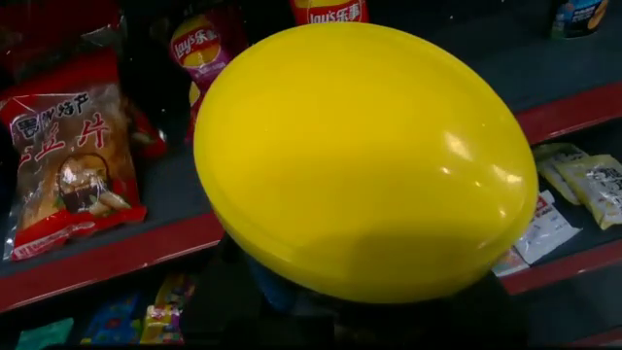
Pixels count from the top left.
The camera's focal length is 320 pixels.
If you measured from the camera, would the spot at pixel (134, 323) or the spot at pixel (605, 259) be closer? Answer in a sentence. Of the spot at pixel (134, 323) and the spot at pixel (605, 259), the shallower in depth is the spot at pixel (605, 259).
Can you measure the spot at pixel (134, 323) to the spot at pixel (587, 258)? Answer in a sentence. The spot at pixel (134, 323) and the spot at pixel (587, 258) are 104.2 cm apart.
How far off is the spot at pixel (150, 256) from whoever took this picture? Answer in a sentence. The estimated depth of the spot at pixel (150, 256) from the camera is 37.0 cm.
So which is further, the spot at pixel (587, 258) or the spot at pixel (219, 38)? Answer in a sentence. Comparing the spot at pixel (219, 38) and the spot at pixel (587, 258), the more distant object is the spot at pixel (587, 258).
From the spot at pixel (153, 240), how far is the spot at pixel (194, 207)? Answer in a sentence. The vector from the spot at pixel (153, 240) to the spot at pixel (194, 207) has a length of 6.2 cm.
